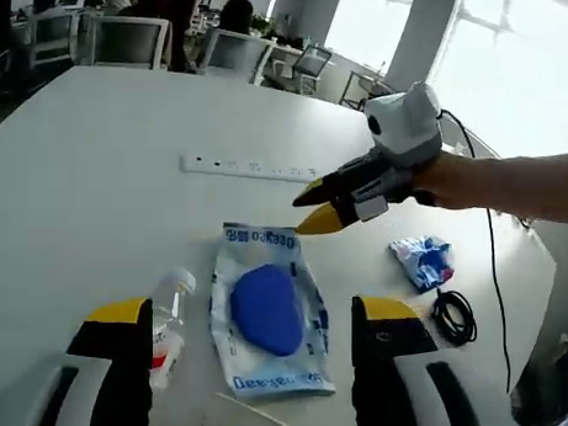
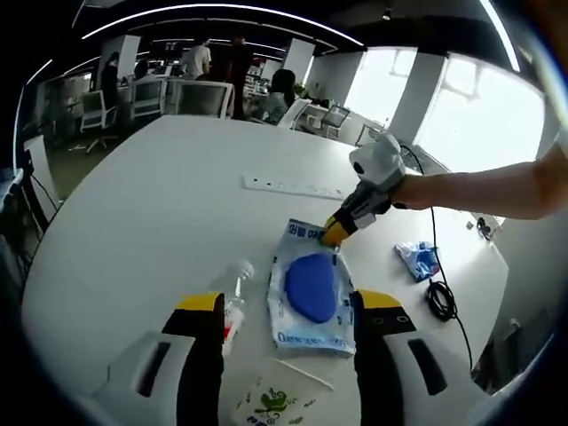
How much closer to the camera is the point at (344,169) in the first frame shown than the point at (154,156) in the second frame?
9.1 cm.

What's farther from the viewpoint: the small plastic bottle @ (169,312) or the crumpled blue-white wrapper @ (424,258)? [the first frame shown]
The crumpled blue-white wrapper.

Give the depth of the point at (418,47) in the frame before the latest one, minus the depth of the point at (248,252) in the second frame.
195.6 cm.

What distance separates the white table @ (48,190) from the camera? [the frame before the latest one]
Approximately 25.4 cm.

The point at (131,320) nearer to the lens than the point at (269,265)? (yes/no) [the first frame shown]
Yes.

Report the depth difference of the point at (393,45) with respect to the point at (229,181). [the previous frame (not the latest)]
Approximately 220.0 cm.

